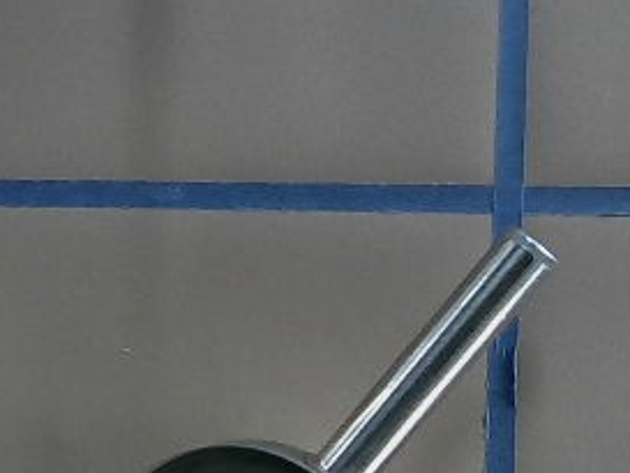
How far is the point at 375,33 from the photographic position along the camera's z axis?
1.278 feet

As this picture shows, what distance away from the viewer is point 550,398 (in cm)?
36.5

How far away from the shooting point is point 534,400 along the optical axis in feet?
1.199

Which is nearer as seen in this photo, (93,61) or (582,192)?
(582,192)

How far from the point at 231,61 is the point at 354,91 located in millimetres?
46

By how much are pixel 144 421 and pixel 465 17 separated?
7.25 inches

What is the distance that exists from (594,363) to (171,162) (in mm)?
166

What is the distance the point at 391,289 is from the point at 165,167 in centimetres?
9.4

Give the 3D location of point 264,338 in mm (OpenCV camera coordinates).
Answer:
(-18, 36, 379)

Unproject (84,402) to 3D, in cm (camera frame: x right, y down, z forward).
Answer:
(-8.4, 6.0, 38.3)

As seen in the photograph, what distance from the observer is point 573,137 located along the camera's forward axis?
377 mm

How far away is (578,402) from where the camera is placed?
1.193 ft

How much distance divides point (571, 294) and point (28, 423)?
0.199 metres

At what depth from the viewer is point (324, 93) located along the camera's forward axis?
38.9 centimetres

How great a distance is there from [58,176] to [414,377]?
0.521 feet

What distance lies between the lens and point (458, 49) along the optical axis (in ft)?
1.265

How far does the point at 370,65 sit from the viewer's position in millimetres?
388

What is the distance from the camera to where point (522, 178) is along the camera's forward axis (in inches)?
14.83

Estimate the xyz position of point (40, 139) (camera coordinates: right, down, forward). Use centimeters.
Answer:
(-10.2, -3.6, 39.8)
